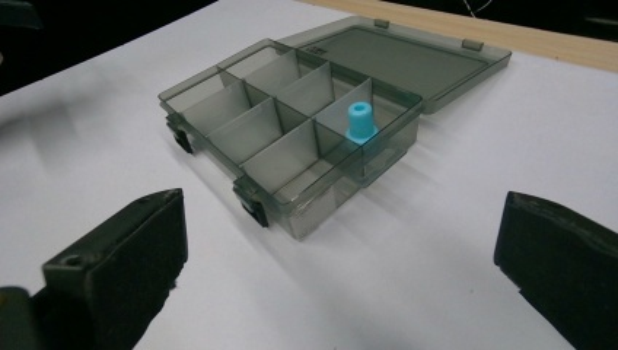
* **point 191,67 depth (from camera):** 42cm
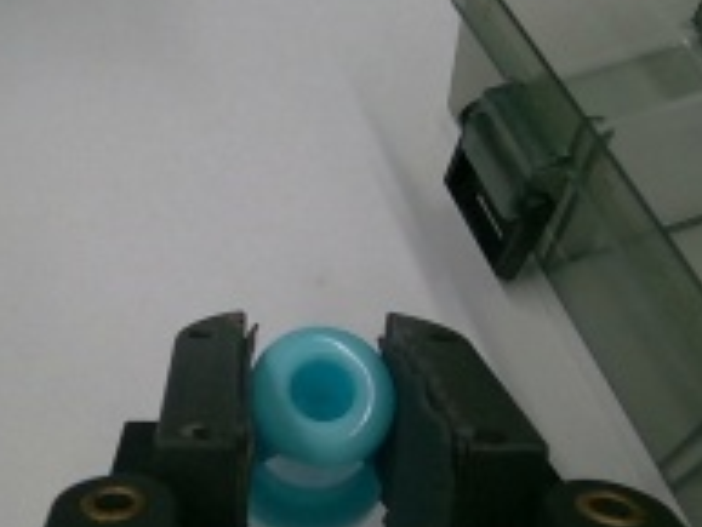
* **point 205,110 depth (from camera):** 20cm
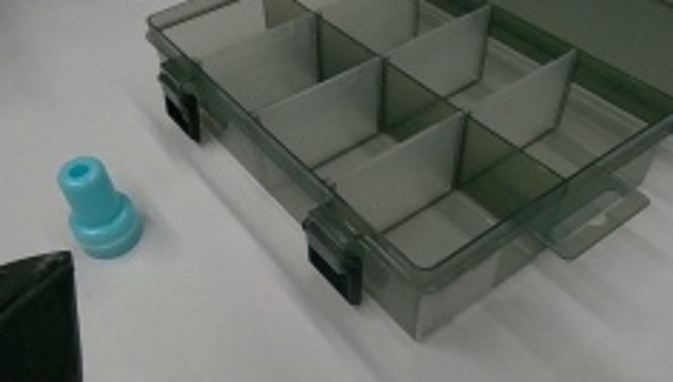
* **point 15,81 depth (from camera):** 34cm
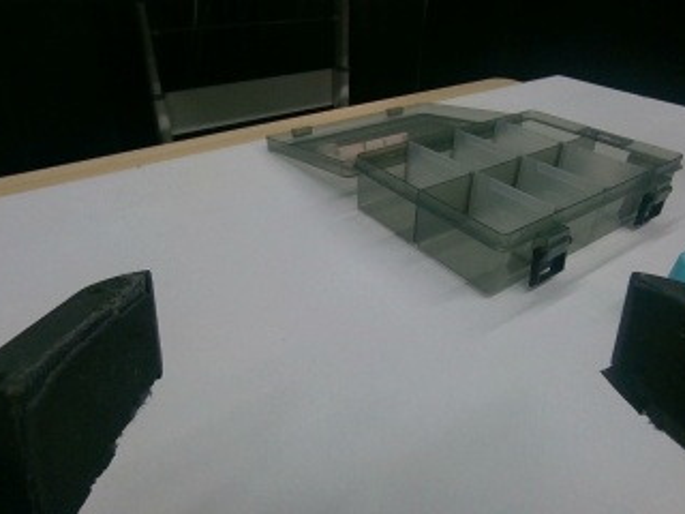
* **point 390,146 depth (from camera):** 34cm
